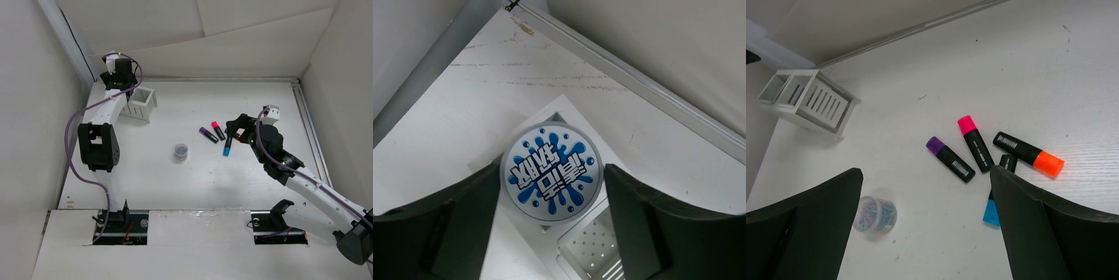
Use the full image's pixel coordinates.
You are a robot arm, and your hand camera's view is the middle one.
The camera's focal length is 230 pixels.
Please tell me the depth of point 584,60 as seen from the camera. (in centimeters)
About 37.3 cm.
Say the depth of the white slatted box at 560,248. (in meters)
About 0.185 m.
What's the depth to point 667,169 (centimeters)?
About 34.0 cm.
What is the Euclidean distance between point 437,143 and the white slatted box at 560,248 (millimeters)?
About 241 mm.
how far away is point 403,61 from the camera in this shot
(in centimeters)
About 36.9 cm.
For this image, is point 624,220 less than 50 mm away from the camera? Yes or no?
No.
